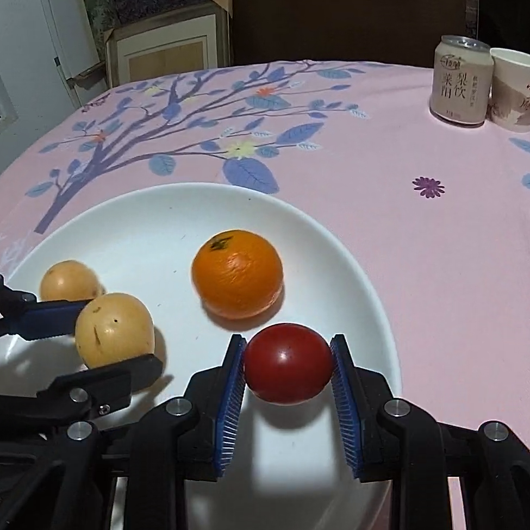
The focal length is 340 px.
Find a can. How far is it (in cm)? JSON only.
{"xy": [463, 62], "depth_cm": 25.1}
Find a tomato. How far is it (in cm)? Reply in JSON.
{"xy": [288, 359], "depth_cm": 10.1}
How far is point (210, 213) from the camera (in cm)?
20.6
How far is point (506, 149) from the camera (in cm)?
26.8
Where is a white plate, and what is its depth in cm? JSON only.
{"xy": [273, 528], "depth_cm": 10.4}
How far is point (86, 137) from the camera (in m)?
0.394
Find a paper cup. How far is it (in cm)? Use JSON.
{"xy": [518, 74], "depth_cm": 24.2}
